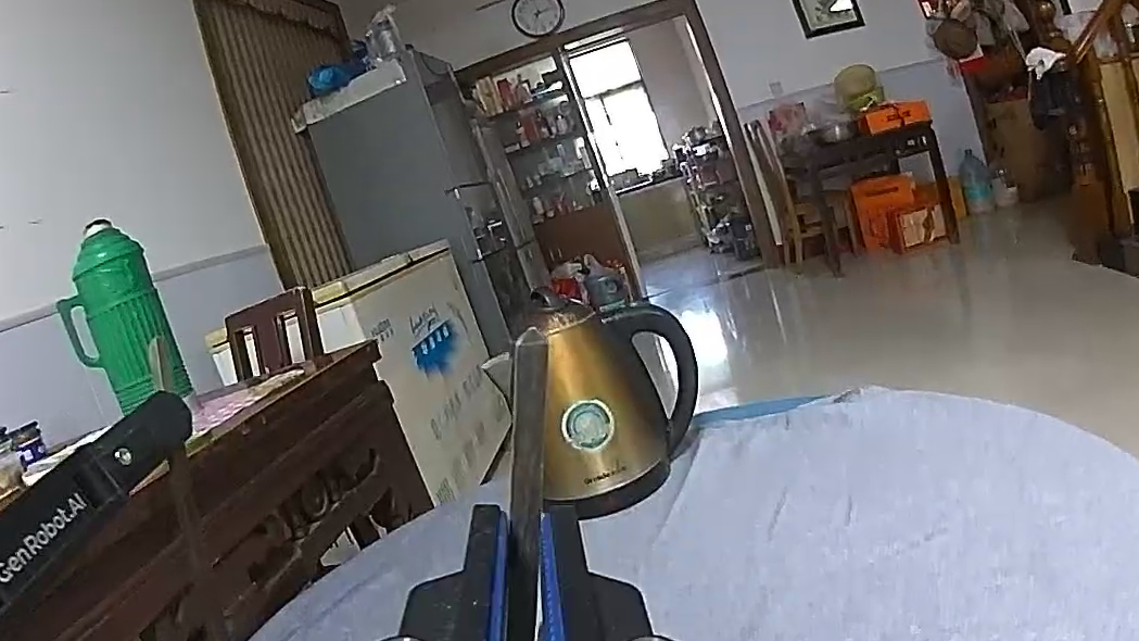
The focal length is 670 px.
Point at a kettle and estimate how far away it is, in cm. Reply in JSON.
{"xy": [609, 434], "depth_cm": 66.3}
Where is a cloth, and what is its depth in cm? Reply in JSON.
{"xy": [977, 561], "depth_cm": 37.6}
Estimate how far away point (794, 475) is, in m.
0.60
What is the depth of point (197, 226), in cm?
219.9
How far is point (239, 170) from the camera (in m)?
2.52
